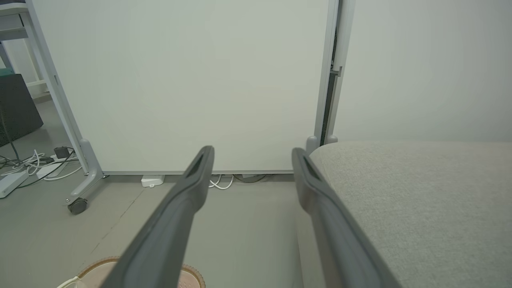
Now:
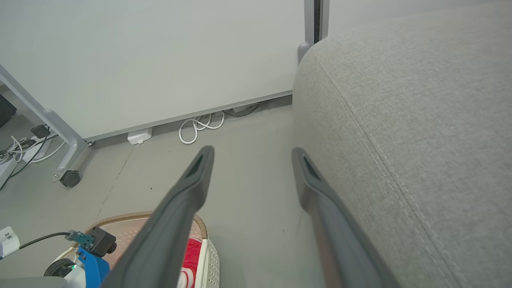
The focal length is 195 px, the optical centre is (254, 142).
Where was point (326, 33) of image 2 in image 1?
[331, 132]
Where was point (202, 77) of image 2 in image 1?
[224, 144]
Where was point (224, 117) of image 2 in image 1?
[232, 180]
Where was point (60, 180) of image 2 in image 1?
[69, 205]
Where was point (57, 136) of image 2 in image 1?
[75, 160]
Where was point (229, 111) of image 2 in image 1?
[237, 175]
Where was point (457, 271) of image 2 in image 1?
out of view
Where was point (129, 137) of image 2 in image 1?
[143, 179]
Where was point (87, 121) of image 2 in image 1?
[113, 157]
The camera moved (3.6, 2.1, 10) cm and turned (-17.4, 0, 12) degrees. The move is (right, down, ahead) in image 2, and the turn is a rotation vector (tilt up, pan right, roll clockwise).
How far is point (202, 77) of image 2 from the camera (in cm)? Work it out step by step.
Match in image 1: (224, 144)
Lens distortion: small
Corrected for the turn = (224, 144) rotated by (17.4, 0, -12) degrees = (218, 90)
Parallax in x = 218 - 202 = 16 px
Pixels from centre = 218 - 254 = -36 px
Depth = (focal length * move right - pixels from centre * move ahead) / parallax = (195 * 3.6 - (-36) * 10) / 16 = (702 - (-360)) / 16 = 1062 / 16 = 66.4 cm
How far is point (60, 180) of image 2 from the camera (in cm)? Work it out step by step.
Match in image 1: (69, 205)
Lens distortion: too large to triangulate
Depth by eye ~ 67.5 cm
